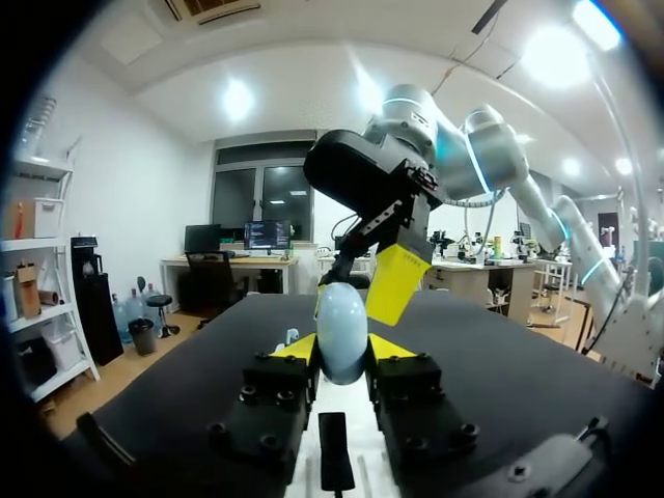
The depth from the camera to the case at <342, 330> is 0.10 m.
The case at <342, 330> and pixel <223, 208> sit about 3.27 m from each other.
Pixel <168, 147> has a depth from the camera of 1.80 m.
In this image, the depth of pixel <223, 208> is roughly 2.80 m.
